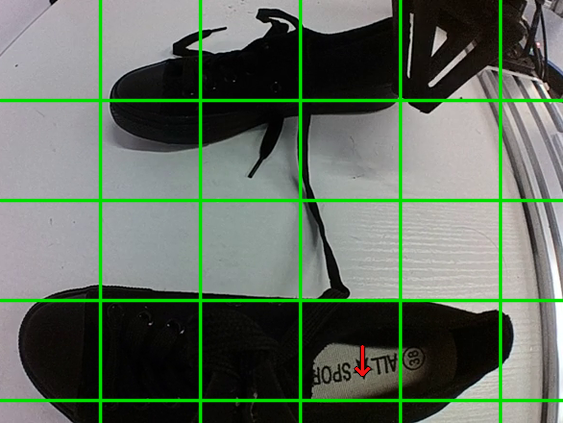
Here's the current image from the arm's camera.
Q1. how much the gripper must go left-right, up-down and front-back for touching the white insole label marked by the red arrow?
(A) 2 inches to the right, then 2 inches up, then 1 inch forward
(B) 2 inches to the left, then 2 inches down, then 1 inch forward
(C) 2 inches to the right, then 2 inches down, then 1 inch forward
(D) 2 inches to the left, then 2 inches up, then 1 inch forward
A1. C

